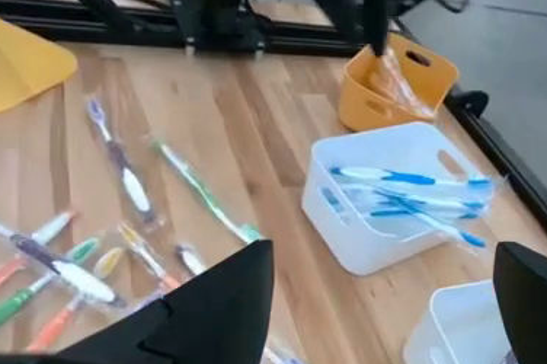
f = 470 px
Lateral offset direction of the blue-bristled toothbrush located at (131, 182) relative to the TCP: left or right?
Answer:
Left.
What is the depth gap between the gripper fingertips and the blue-bristled toothbrush located at (131, 182), along the approach direction only?
Answer:
35.8 cm.
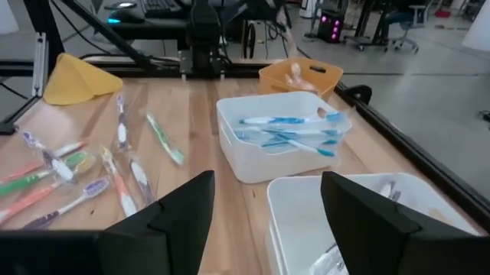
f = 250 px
Lateral offset direction of the green toothbrush located at (21, 183) relative to the TCP: left or right?
Answer:
Left.
What is the depth gap between the gripper fingertips and the green toothbrush located at (21, 183), along the approach direction only?
Answer:
20.0 cm.
